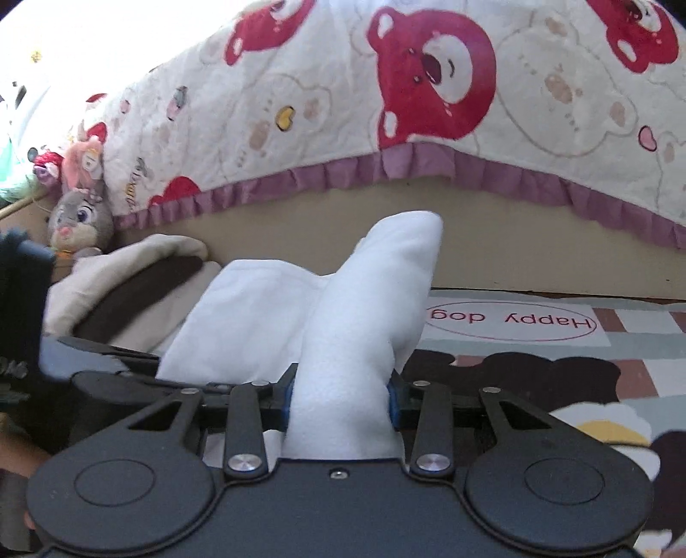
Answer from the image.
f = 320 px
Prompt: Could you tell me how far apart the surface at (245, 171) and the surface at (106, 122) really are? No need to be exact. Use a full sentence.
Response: In the real scene, the surface at (245, 171) and the surface at (106, 122) are separated by 0.58 metres, point to point.

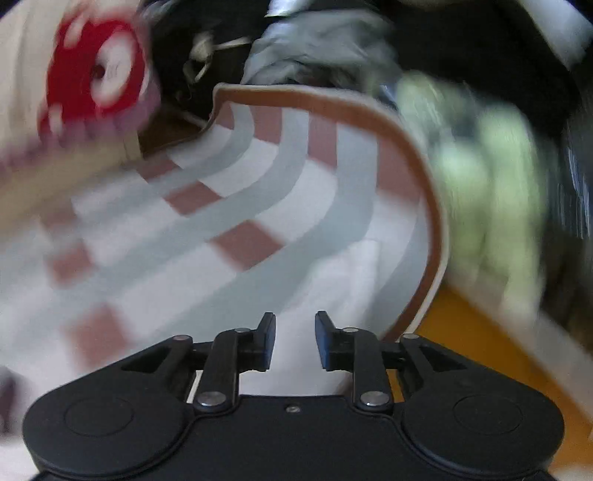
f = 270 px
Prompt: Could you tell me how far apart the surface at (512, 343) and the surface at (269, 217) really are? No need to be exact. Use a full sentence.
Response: In the real scene, the surface at (512, 343) and the surface at (269, 217) are separated by 0.35 metres, point to point.

